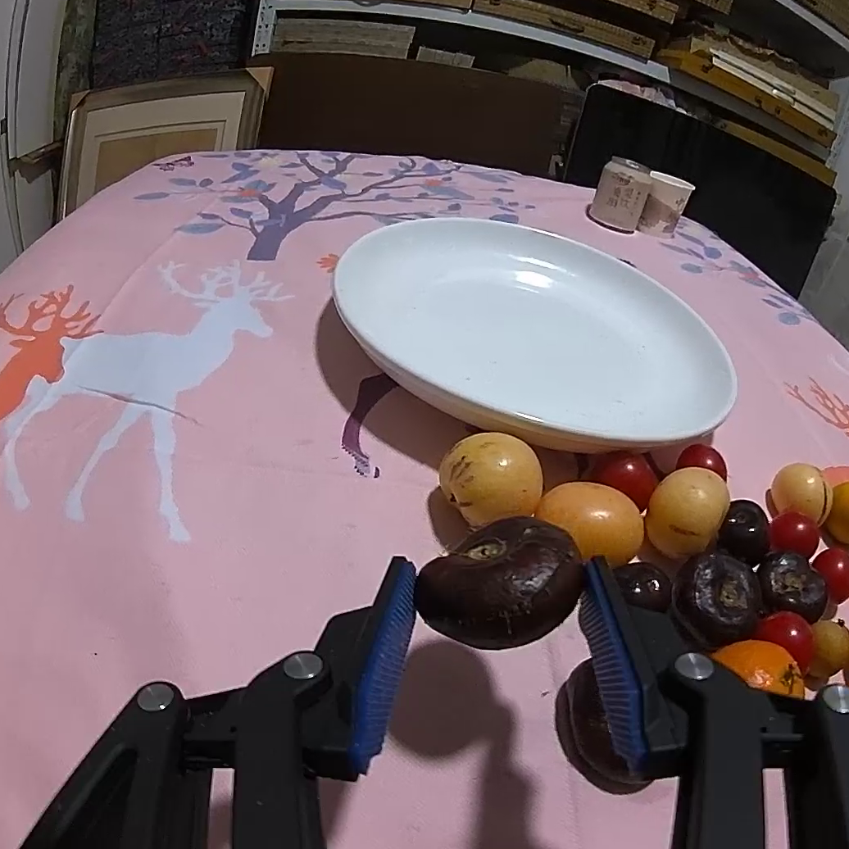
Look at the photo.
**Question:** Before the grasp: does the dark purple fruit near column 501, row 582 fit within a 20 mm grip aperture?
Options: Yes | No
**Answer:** No

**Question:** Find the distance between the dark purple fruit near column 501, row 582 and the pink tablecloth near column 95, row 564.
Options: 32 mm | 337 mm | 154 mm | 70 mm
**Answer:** 154 mm

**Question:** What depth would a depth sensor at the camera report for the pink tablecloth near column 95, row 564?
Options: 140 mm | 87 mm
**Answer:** 140 mm

